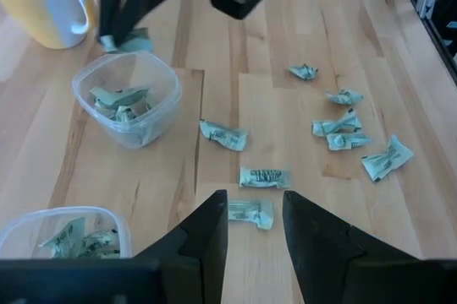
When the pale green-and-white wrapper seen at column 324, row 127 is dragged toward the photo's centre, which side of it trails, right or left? right
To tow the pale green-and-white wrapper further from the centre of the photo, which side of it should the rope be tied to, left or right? right
